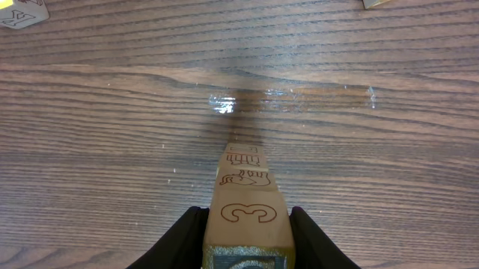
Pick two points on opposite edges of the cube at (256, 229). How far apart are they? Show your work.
True size ~ 2.7 cm
Opposite edges: (206, 229), (290, 229)
Size in the image = 290 - 206 = 84 px
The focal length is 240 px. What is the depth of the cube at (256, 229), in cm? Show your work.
Distance = focal length * true size / size in the image = 240 * 2.7 / 84 = 7.7 cm
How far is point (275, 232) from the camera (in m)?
0.079
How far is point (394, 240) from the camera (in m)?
0.212
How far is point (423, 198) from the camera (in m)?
0.204
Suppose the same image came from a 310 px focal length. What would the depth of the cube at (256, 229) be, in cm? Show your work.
Distance = focal length * true size / size in the image = 310 * 2.7 / 84 = 10.0 cm
